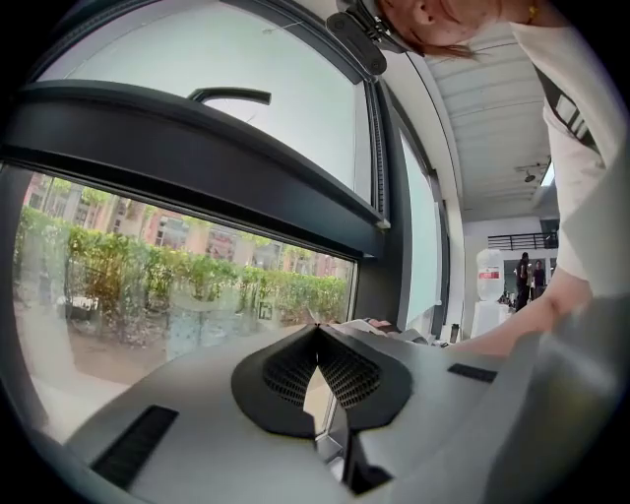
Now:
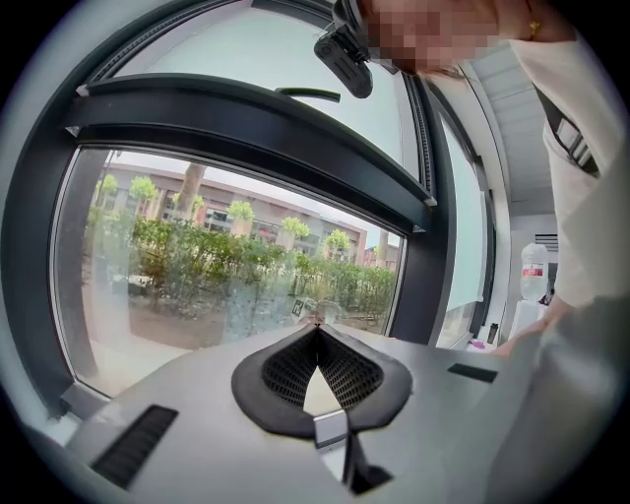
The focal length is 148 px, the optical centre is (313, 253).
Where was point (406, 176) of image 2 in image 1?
[356, 202]
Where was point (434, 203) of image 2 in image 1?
[386, 225]
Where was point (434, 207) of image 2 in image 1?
[387, 228]
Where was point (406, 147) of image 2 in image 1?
[358, 162]
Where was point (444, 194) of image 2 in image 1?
[400, 214]
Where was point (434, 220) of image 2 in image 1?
[389, 245]
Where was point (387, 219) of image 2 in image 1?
[334, 247]
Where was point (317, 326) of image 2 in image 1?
on the gripper
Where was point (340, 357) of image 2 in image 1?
on the gripper
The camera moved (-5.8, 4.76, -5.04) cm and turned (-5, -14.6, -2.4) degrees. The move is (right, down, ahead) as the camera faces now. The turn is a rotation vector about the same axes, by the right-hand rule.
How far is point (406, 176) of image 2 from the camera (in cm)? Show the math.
Same point in image 1: (356, 202)
Lens distortion: too large to triangulate
Depth ≈ 25.0 cm
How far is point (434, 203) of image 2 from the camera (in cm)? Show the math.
Same point in image 1: (386, 225)
Lens distortion: too large to triangulate
Depth ≈ 30.2 cm
